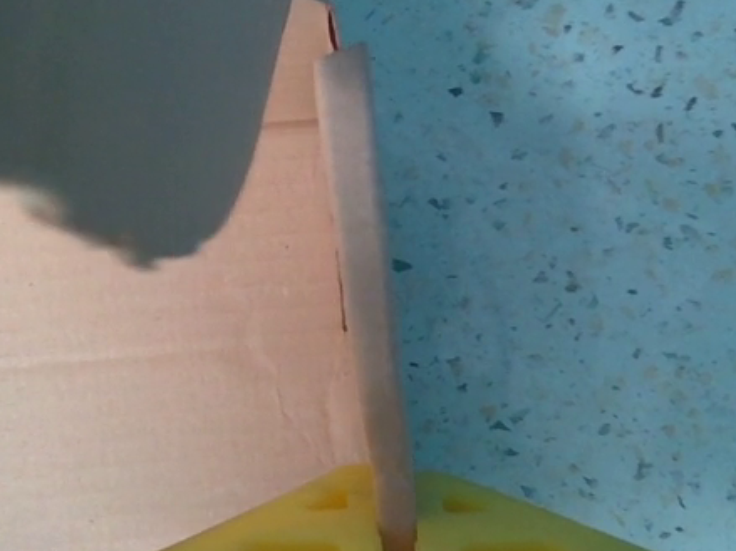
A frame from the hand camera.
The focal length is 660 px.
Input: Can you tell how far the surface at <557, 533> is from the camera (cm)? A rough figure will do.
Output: 7 cm
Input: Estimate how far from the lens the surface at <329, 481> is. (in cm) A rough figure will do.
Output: 9 cm
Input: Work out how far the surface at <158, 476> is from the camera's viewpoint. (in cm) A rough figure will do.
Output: 12 cm
